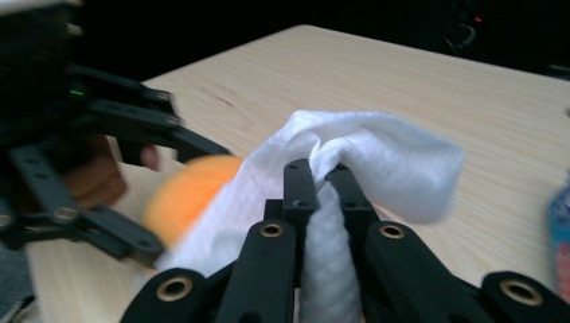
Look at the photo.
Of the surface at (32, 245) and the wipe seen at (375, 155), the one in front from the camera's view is the wipe seen at (375, 155).
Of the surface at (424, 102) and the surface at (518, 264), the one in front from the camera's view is the surface at (518, 264).
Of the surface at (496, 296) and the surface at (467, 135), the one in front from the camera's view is the surface at (496, 296).
